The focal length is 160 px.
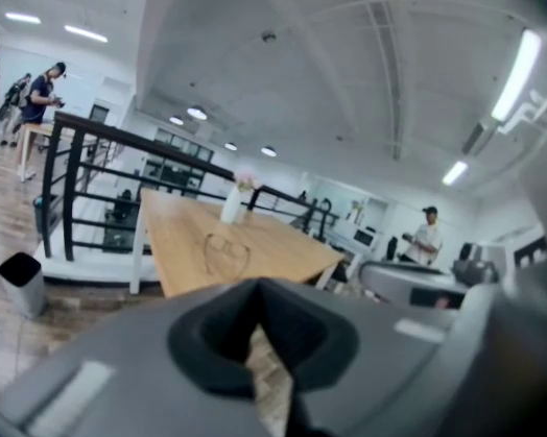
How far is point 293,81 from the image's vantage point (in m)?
2.69

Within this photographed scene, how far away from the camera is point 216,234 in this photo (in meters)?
0.61

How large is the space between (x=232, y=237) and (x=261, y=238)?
0.19m

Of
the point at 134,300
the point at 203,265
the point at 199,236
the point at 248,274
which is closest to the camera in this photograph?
the point at 203,265

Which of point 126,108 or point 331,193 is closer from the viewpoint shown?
point 126,108

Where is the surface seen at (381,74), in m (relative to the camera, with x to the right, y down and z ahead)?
(2.003, -2.433, 1.834)

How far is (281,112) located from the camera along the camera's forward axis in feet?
13.00

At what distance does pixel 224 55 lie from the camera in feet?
6.88

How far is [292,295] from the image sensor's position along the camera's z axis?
3.31 inches

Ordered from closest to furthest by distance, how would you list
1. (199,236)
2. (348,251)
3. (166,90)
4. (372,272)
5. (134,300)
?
1. (372,272)
2. (199,236)
3. (134,300)
4. (348,251)
5. (166,90)

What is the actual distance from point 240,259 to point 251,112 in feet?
16.84

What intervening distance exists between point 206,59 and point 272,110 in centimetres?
227.3

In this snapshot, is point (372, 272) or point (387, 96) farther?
point (387, 96)

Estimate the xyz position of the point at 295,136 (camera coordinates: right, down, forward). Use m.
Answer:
(0.864, -2.959, 5.219)

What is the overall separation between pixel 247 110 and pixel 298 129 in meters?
1.76

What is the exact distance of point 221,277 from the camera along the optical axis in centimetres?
38.4

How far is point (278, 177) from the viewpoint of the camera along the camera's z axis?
6081mm

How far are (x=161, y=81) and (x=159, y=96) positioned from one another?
1.06 meters

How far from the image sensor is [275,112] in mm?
4037

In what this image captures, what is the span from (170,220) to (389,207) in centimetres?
622.4

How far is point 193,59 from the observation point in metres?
2.16

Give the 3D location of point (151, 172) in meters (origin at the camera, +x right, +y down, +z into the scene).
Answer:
(-4.825, -1.748, 5.007)

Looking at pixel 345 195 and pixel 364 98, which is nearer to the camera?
pixel 364 98
